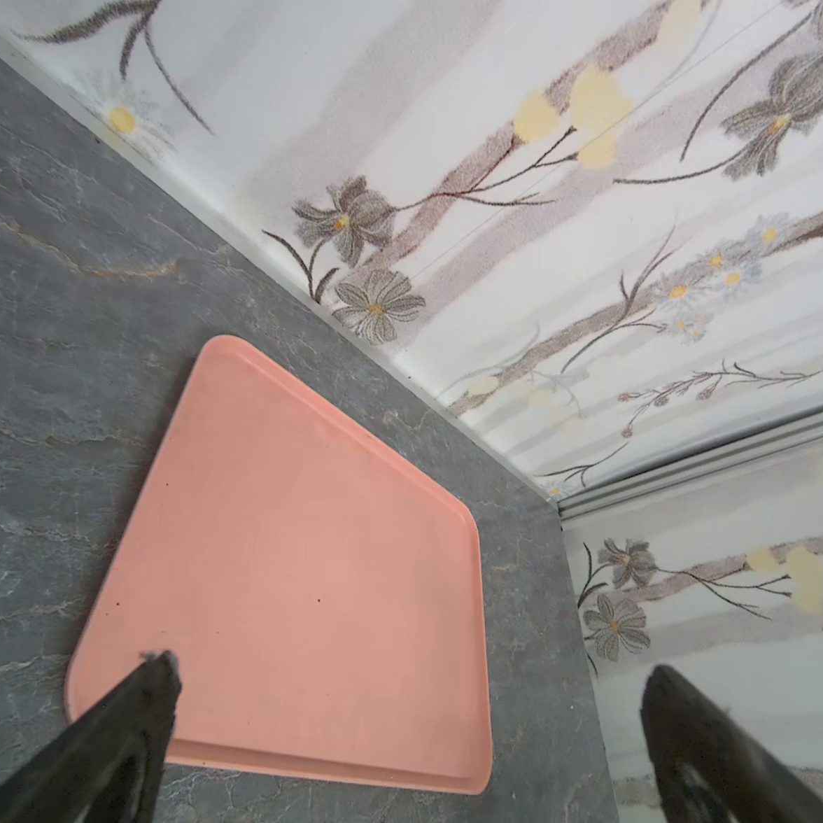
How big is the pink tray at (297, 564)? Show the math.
Real size ≈ 28.4 cm
Edges: (258, 771), (391, 449)
Size in pixels = sqrt((391 - 258)^2 + (771 - 449)^2) = 348 px
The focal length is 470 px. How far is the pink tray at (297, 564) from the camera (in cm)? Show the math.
Distance = focal length * real size / size in pixels = 470 * 28.4 / 348 = 38.4 cm
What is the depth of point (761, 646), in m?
0.679
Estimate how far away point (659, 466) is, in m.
0.855
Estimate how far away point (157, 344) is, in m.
0.338
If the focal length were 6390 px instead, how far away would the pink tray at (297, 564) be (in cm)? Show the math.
Distance = focal length * real size / size in pixels = 6390 * 28.4 / 348 = 521.5 cm
